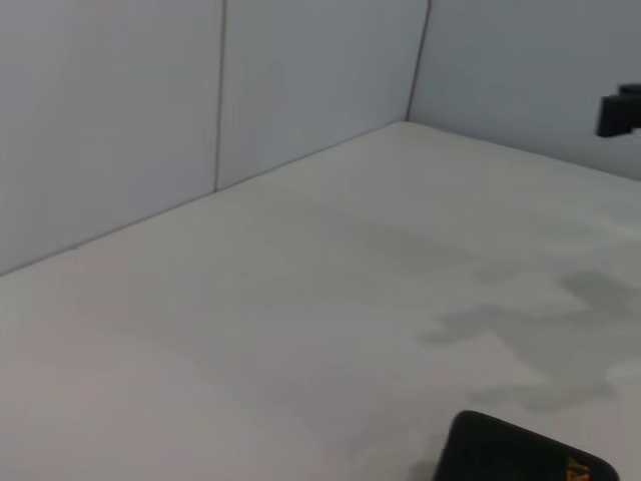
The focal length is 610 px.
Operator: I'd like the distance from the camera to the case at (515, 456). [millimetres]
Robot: 255
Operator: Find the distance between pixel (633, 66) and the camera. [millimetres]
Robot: 675
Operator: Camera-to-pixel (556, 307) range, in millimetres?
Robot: 407
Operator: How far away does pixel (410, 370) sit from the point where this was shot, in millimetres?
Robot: 328
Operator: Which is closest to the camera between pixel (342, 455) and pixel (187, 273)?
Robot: pixel (342, 455)
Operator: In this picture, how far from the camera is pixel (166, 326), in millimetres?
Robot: 337
